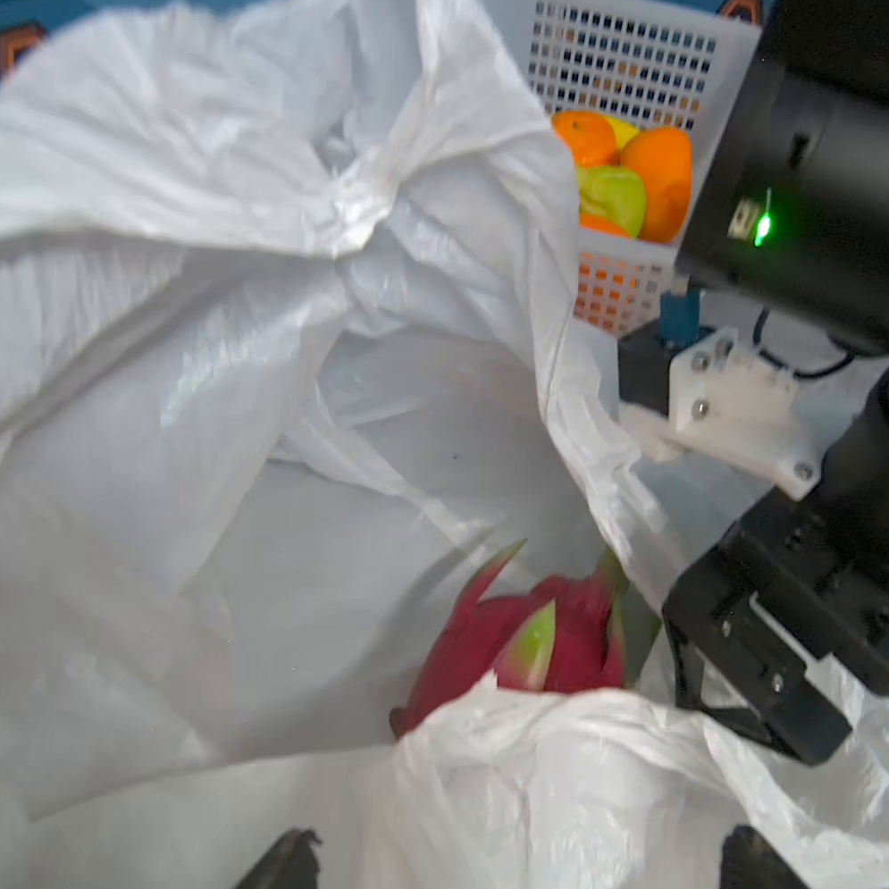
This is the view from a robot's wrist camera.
**Question:** Where is the green fruit at (610,189) vertically in the frame compared to the dragon fruit at (551,640), up or down?
A) up
B) down
**Answer:** A

**Question:** What's the sideways direction that gets the gripper in line with the green fruit at (610,189)?
A) left
B) right
**Answer:** B

**Question:** To reach the green fruit at (610,189), which is stationary, would the dragon fruit at (551,640) move closer to the camera or farther from the camera?
A) farther
B) closer
**Answer:** A

**Question:** The gripper should line up with the dragon fruit at (551,640); which way should it move sideways?
A) right
B) left
**Answer:** A

